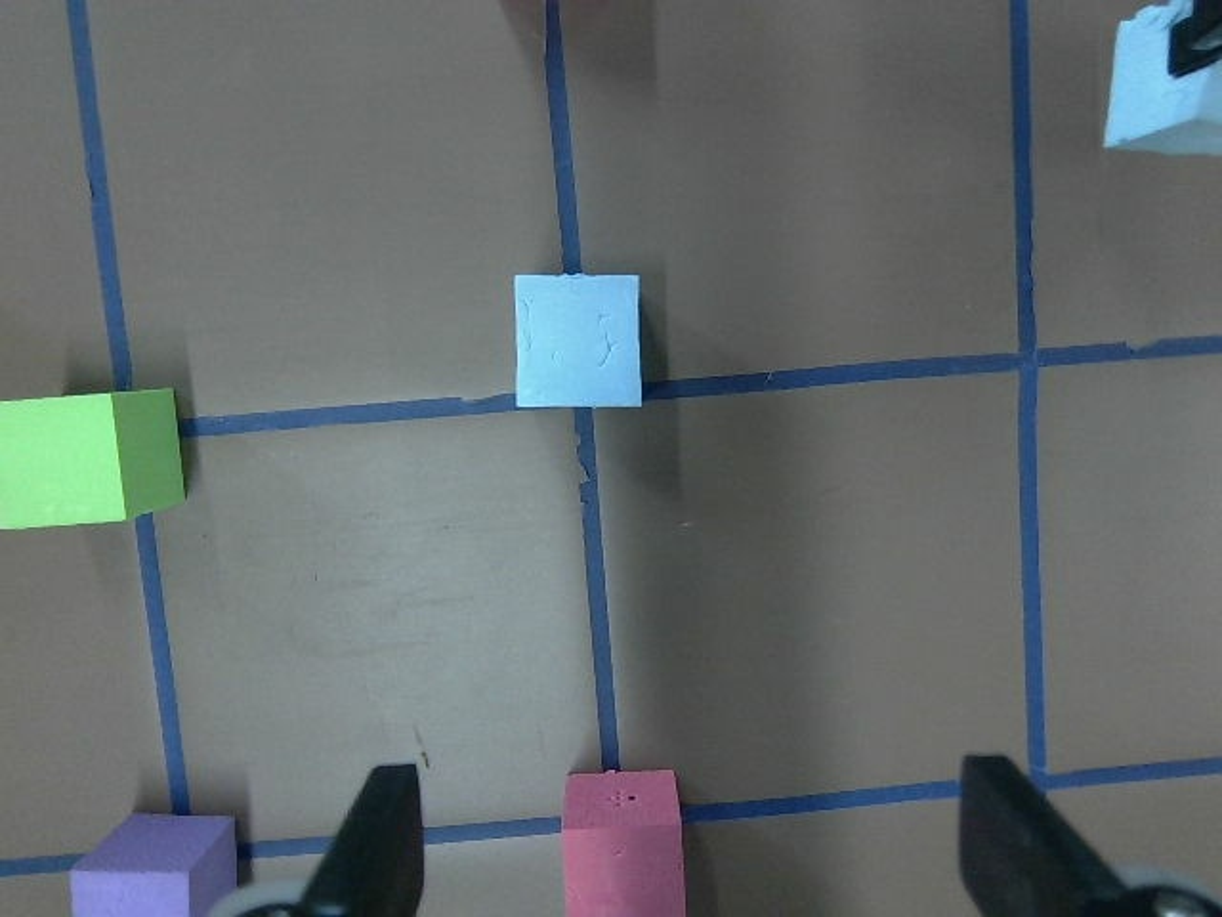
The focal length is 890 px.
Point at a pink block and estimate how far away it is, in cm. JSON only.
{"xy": [621, 835], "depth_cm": 43.7}
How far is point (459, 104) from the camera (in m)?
0.457
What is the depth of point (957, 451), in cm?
48.0
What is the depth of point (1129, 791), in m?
0.502
